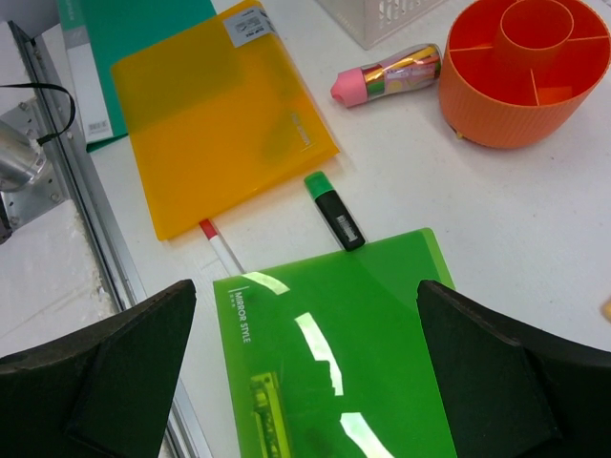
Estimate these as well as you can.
Which is the more faraway one, the point at (220, 68) or the green folder @ (335, 352)?
I'd go with the point at (220, 68).
Checking: how far is the point at (449, 227) from my camera right now (m)?
0.409 metres.
Could you estimate how far the point at (21, 49) is from the camera (m)?
Approximately 0.608 metres.
